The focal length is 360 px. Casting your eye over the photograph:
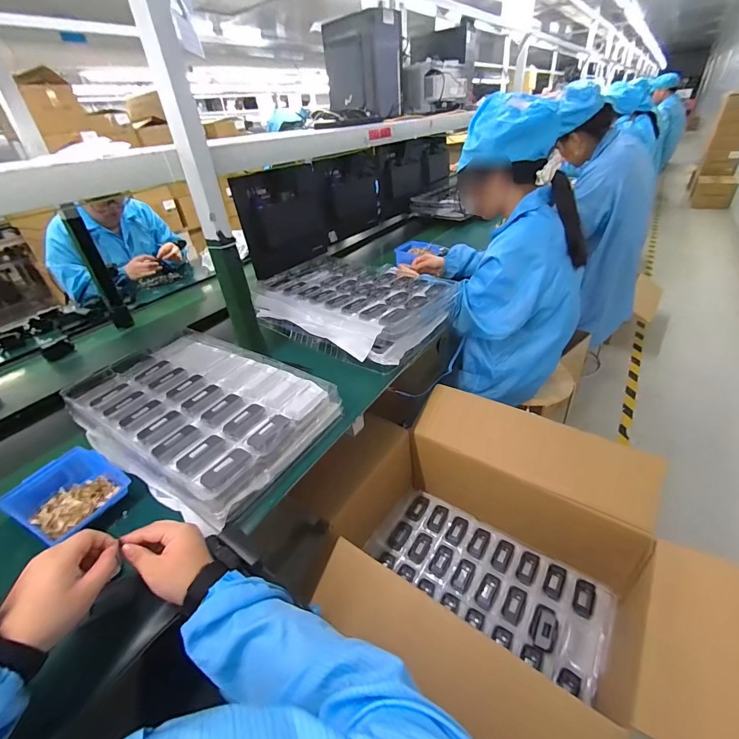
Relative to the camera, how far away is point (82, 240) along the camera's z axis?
107.5cm

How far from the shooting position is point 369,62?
1437mm

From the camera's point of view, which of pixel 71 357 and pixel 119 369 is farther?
pixel 71 357

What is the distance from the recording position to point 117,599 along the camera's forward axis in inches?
18.86

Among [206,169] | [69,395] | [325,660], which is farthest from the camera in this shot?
[69,395]

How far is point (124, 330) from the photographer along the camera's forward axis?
1155mm

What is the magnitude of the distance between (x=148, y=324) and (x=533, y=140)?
1220 mm

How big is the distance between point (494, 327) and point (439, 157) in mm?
1469

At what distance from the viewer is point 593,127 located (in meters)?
1.390

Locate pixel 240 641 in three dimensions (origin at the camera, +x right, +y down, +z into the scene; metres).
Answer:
(-0.141, 0.298, 0.397)

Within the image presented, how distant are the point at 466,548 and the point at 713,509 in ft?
3.265

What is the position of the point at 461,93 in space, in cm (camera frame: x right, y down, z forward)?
(43.9, -131.9, 173.6)

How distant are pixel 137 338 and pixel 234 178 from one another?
59.1 cm

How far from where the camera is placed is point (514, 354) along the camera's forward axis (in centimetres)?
101.1

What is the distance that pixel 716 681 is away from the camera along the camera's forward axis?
47.7 centimetres

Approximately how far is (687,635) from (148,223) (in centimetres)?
198.7

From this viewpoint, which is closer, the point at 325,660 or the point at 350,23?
the point at 325,660

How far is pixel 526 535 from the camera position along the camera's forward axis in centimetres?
90.5

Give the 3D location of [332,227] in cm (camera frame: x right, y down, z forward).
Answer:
(-14.9, -57.8, 147.8)

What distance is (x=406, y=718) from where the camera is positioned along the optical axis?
299mm

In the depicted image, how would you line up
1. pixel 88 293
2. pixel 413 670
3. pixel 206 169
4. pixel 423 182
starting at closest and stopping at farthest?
pixel 413 670
pixel 206 169
pixel 88 293
pixel 423 182

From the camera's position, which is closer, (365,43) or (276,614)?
(276,614)

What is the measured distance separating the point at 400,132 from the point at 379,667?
1323 millimetres
